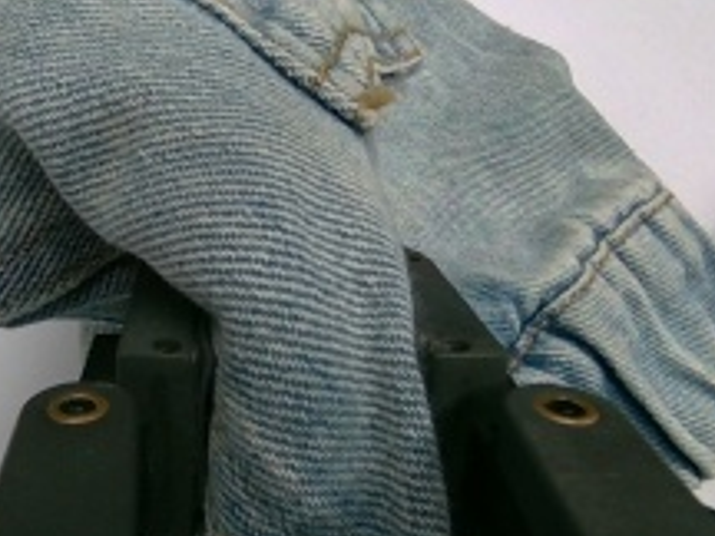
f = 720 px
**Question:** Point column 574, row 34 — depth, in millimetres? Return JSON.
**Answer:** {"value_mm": 337}

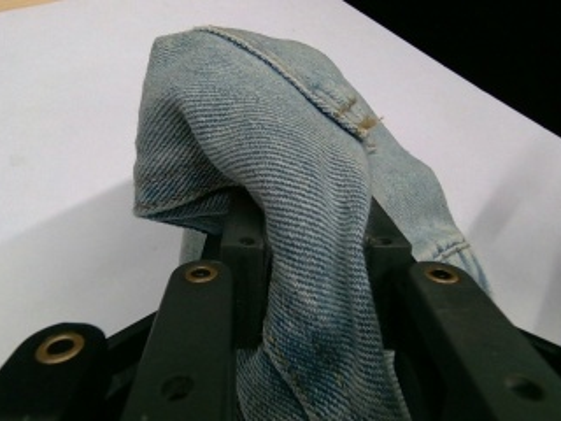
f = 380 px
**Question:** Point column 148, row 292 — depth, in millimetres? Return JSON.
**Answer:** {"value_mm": 188}

